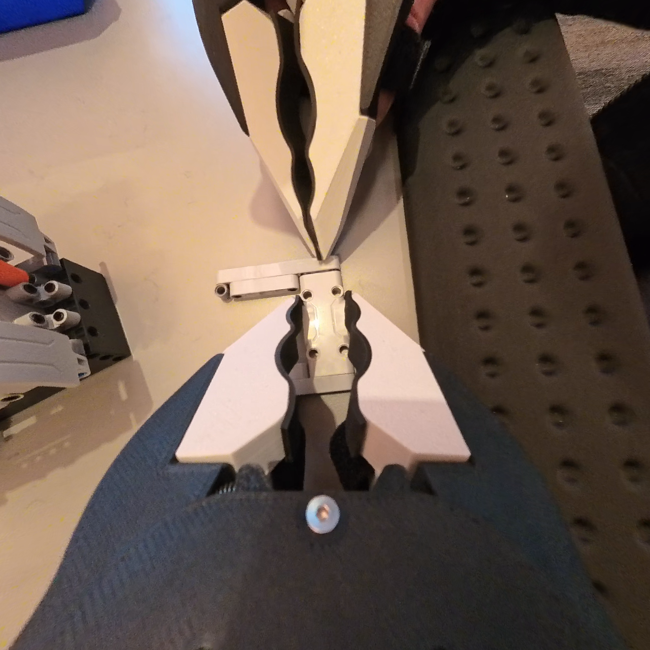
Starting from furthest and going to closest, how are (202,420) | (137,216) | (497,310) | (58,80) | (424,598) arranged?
(58,80), (137,216), (497,310), (202,420), (424,598)

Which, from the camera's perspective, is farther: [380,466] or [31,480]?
[31,480]

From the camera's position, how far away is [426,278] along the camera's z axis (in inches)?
5.59

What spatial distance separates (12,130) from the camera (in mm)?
195

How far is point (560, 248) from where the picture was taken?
0.431 ft

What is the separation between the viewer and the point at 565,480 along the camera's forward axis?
0.366 feet

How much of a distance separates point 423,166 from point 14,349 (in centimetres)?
19.8

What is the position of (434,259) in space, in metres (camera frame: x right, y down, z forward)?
(0.056, -0.033, 0.140)

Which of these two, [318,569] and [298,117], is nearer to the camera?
[318,569]

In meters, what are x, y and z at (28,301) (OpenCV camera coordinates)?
(-0.140, -0.011, 0.129)

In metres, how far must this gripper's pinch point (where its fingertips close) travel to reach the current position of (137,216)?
0.133

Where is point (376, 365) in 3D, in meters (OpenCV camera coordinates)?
(0.017, 0.013, 0.088)

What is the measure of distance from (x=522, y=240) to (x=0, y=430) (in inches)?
11.68

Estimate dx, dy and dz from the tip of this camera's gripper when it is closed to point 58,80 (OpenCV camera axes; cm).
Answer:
(-19.7, -16.5, 5.0)

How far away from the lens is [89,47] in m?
0.206

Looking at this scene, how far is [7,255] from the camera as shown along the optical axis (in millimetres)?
121

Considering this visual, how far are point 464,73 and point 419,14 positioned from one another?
0.063m

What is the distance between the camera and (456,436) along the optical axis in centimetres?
6.6

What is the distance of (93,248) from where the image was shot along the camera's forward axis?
172 mm

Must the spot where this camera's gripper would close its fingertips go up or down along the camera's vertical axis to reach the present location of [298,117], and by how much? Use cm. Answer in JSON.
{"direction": "up", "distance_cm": 8.4}

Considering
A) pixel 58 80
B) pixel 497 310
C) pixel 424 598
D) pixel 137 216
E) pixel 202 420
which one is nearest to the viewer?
pixel 424 598

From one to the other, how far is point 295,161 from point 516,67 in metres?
0.144

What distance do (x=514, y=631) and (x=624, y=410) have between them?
127 millimetres

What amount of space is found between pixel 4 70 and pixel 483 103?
0.343m

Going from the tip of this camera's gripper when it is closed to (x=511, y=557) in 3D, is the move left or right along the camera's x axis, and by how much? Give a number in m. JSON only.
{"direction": "right", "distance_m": 0.030}

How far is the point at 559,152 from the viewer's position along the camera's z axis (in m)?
0.142
